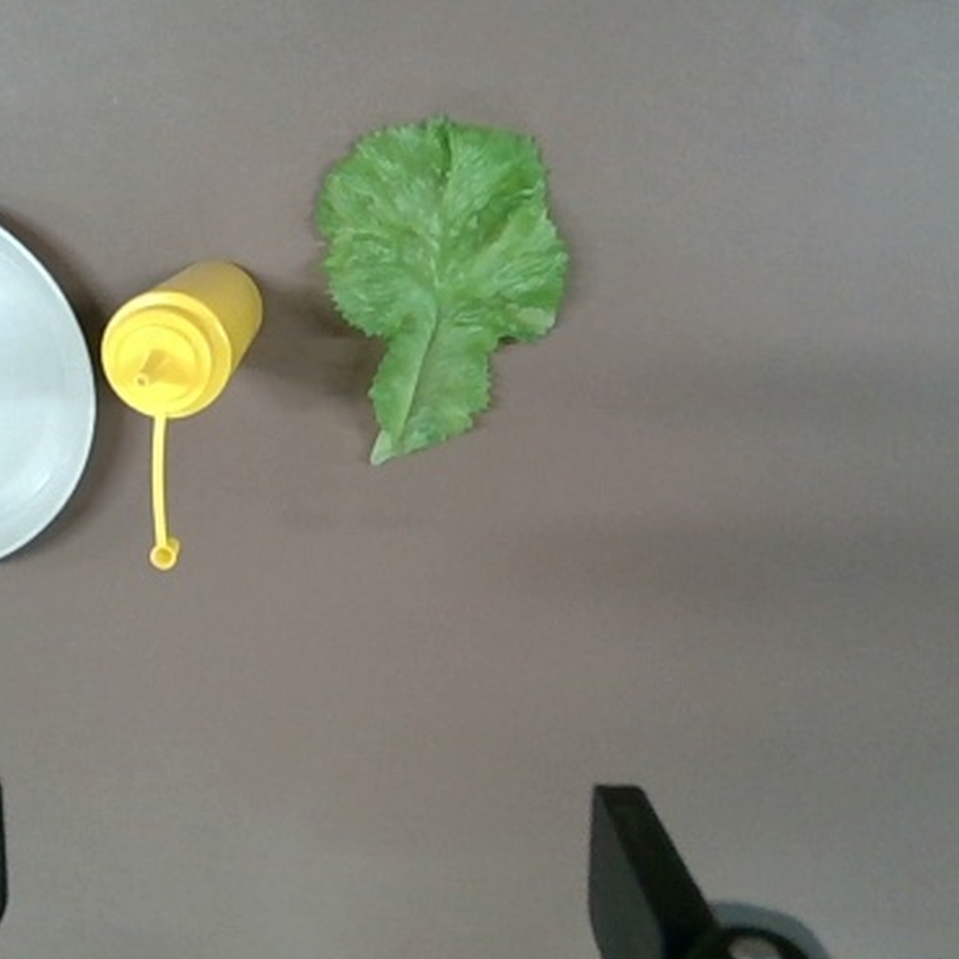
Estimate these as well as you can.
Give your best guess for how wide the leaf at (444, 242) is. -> ~11.0 centimeters
